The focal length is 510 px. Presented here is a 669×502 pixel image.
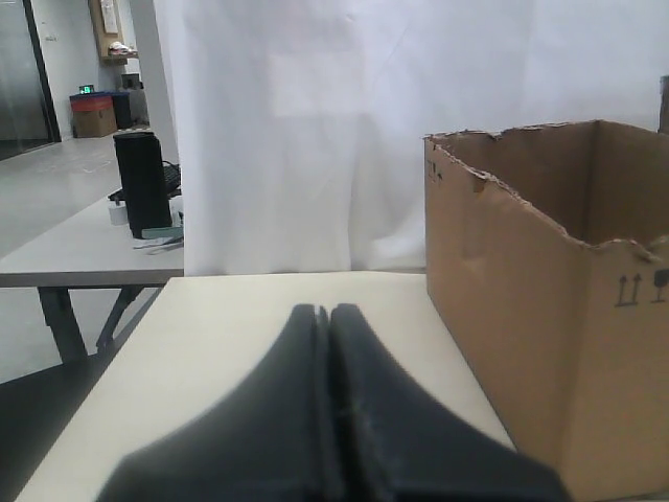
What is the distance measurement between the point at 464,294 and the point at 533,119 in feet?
1.006

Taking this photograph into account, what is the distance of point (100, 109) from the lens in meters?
5.443

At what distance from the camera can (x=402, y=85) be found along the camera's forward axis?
66.5cm

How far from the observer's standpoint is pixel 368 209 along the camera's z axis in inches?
28.23

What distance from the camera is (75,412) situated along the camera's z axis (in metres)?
0.483

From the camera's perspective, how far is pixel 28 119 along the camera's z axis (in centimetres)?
508.6

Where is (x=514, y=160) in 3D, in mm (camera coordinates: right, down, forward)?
(221, -81, 626)

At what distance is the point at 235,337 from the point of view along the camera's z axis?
23.14 inches

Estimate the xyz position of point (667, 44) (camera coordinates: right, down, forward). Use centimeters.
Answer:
(41.7, -22.8, 64.6)

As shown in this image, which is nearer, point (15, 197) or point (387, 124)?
point (387, 124)

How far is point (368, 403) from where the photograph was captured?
73 millimetres

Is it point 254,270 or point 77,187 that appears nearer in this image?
point 254,270

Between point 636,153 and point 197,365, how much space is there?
1.709 feet

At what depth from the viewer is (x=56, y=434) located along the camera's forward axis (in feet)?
1.533

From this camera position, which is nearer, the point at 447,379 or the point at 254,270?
the point at 447,379

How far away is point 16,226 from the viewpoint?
3.078 metres

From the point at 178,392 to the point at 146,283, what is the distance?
381mm

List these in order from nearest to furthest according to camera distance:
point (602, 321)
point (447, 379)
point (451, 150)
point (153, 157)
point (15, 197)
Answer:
point (602, 321), point (447, 379), point (451, 150), point (153, 157), point (15, 197)

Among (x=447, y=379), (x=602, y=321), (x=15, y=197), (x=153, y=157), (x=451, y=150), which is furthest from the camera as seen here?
(x=15, y=197)

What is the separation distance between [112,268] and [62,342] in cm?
22.3

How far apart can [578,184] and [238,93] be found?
44.2 centimetres

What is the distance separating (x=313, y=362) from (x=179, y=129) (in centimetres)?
64.9

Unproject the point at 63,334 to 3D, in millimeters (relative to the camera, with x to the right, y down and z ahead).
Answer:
(-493, 195, 950)
